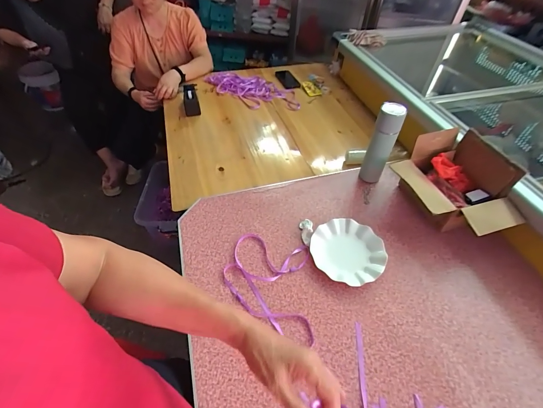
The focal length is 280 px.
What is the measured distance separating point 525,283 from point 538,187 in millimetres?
229

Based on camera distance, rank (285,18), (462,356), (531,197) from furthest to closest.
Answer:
(285,18)
(531,197)
(462,356)

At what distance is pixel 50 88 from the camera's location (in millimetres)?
2189

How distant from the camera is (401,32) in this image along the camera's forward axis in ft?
4.40

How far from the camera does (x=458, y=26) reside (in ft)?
4.68

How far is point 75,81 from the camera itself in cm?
177.4

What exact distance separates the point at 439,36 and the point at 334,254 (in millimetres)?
1368

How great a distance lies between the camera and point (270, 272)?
0.69 m

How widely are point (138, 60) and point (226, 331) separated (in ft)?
5.22

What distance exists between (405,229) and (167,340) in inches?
27.26

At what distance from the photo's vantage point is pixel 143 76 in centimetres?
150.4

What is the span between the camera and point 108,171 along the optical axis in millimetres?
1839

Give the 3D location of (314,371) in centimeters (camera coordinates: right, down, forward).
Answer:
(4.8, 18.4, 31.1)

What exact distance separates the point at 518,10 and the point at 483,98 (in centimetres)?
115.6

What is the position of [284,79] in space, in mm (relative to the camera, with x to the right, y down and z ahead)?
(62, -602, 1370)

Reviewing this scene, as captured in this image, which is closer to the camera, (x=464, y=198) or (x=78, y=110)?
(x=464, y=198)

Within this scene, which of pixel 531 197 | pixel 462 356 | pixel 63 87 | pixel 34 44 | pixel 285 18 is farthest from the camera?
pixel 285 18

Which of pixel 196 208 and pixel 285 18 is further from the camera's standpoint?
pixel 285 18

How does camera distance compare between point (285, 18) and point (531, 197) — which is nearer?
point (531, 197)

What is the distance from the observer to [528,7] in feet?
4.98

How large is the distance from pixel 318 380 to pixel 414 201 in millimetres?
679

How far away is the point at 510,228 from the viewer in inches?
27.02

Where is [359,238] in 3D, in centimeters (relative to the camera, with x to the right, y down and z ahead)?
(23.4, 9.1, 74.6)
